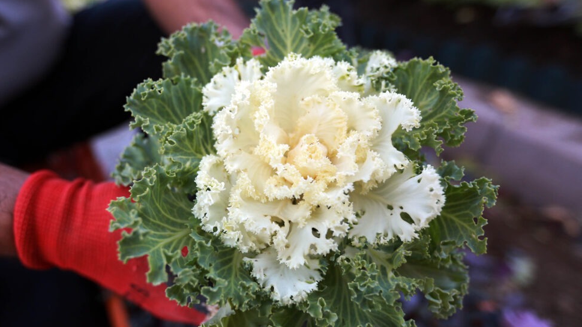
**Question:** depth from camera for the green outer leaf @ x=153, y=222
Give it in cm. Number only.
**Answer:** 43.0

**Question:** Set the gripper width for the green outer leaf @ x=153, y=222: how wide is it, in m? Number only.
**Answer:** 0.080

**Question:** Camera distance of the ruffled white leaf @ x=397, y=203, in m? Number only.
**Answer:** 0.429

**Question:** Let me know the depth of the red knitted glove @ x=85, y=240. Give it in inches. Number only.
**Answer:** 19.8

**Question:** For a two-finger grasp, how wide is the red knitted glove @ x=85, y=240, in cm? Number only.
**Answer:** 8.2

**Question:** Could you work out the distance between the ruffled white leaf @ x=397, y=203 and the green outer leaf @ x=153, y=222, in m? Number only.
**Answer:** 0.167

